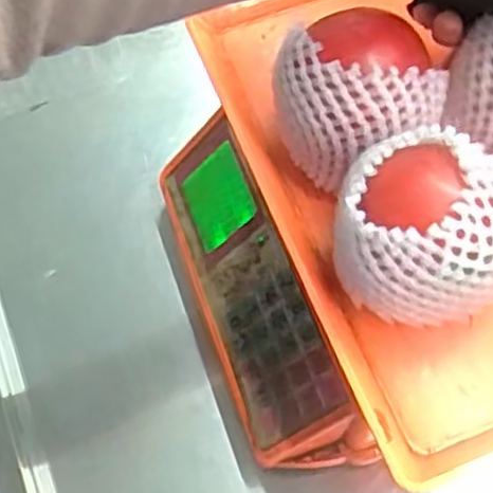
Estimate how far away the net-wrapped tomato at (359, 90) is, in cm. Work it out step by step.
Edge pixels: (280, 134), (420, 38)
Physical size ≈ 8.7 cm
Size in the image = √((420 - 280)² + (134 - 38)²) = 170 px
Focal length ≈ 750 px
Depth = focal length × physical size / size in the image = 750 × 8.7 / 170 = 38.4 cm
